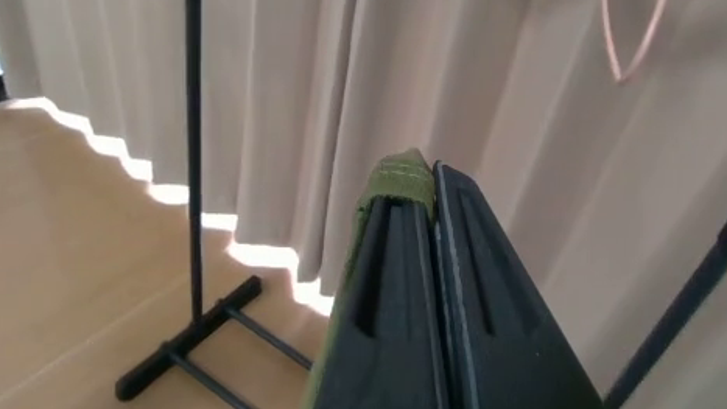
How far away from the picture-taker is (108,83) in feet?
4.422

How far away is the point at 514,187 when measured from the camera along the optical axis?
33.75 inches

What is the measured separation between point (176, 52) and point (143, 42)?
70 millimetres

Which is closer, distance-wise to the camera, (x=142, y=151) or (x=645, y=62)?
(x=645, y=62)

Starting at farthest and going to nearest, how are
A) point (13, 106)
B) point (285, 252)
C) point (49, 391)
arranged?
point (13, 106) > point (285, 252) > point (49, 391)

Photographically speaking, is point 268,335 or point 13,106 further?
point 13,106

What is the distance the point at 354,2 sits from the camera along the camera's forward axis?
832mm

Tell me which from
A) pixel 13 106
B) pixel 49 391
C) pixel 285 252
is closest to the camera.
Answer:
pixel 49 391

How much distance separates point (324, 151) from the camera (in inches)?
39.92

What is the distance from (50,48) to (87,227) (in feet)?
1.628

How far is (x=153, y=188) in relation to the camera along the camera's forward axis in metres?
1.435

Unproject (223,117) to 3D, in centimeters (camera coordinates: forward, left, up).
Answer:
(113.2, 30.7, 19.2)

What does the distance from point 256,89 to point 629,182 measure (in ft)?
2.273

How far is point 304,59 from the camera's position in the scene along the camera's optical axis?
924 millimetres

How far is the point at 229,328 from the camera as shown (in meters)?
1.118

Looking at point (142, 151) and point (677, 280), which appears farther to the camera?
point (142, 151)

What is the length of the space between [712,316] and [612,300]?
15.2 centimetres

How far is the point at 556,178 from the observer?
0.800 m

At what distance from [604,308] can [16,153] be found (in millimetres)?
1580

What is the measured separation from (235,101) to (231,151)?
0.135m

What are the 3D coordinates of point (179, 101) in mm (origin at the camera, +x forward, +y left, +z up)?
(1220, 434, 244)

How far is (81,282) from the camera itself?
1190 mm

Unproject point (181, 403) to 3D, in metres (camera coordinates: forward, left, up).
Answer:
(0.996, 0.351, -0.386)
